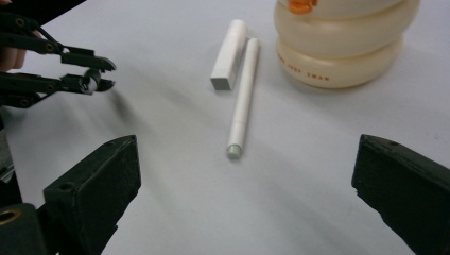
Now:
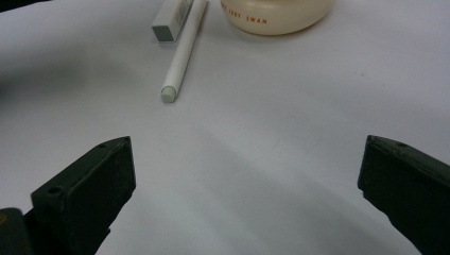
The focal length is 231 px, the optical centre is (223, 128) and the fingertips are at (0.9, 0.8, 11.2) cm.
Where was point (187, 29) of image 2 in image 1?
[244, 79]
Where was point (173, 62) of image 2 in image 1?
[235, 117]
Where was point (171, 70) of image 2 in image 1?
[234, 127]
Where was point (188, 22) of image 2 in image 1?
[244, 71]
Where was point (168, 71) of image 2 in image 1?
[231, 128]
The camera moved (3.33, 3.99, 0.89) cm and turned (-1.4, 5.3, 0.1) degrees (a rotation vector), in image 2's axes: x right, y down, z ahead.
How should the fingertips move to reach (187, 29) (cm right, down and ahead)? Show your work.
Match in image 1: (244, 79)
Lens distortion: small
Corrected for the turn = (244, 79) rotated by (1.4, -5.3, -0.1) degrees = (223, 73)
Disparity in y = 73 - 29 = 44 px
Pixels from centre = 73 - 128 = -55 px
Depth = (focal length × move down - pixels from centre × move ahead) / disparity = (231 × 3.99 - (-55) × 0.89) / 44 = (921.69 - (-48.95)) / 44 = 970.64 / 44 = 22.1 cm
Right of the camera = (x - centre x) × depth / focal length = (187 - 223) × 22.1 / 231 = -3.4 cm
Down from the camera = (y - centre y) × depth / focal length = (29 - 128) × 22.1 / 231 = -9.5 cm
Offset = (right, down, depth) - fingertips = (-3.4, -9.5, 22.1) - (0.9, 0.8, 11.2) = (-4.3, -10.3, 10.9) cm
Between the fingers? no
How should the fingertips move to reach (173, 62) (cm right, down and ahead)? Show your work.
Match in image 1: (235, 117)
Lens distortion: small
Corrected for the turn = (235, 117) rotated by (1.4, -5.3, -0.1) degrees = (214, 111)
Disparity in y = 111 - 62 = 49 px
Pixels from centre = 111 - 128 = -17 px
Depth = (focal length × move down - pixels from centre × move ahead) / disparity = (231 × 3.99 - (-17) × 0.89) / 49 = (921.69 - (-15.13)) / 49 = 936.82 / 49 = 19.1 cm
Right of the camera = (x - centre x) × depth / focal length = (173 - 223) × 19.1 / 231 = -4.1 cm
Down from the camera = (y - centre y) × depth / focal length = (62 - 128) × 19.1 / 231 = -5.5 cm
Offset = (right, down, depth) - fingertips = (-4.1, -5.5, 19.1) - (0.9, 0.8, 11.2) = (-5.0, -6.3, 7.9) cm
Between the fingers? no
